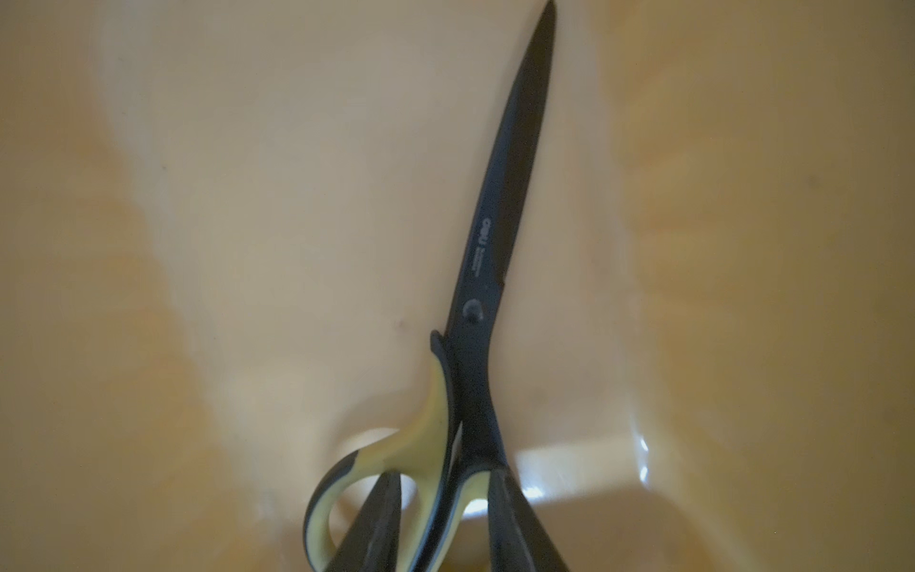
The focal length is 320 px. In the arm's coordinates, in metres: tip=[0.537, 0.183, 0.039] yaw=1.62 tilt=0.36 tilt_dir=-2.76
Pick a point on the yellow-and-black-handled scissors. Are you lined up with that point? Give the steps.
Yellow-and-black-handled scissors: pixel (449, 451)
Spot straight below the gripper: (448, 476)
Error right in the picture ≈ 0.000 m
Error up in the picture ≈ 0.008 m
Picture right, in the arm's axes = (cos(yaw), sin(yaw)) = (cos(1.62), sin(1.62)) = (-0.049, 0.999)
Picture up, in the arm's axes = (-sin(yaw), cos(yaw)) = (-0.999, -0.049)
Move = error right × picture right + error up × picture up = 0.000 × (-0.049, 0.999) + 0.008 × (-0.999, -0.049) = (-0.008, 0.000) m
Goal = tip + move = (0.537, 0.183) + (-0.008, 0.000) = (0.529, 0.183) m
Length of the move = √((-0.008)² + 0.000²) = 0.008 m
Lined up (within 0.02 m)? 0.008 < 0.02, so yes
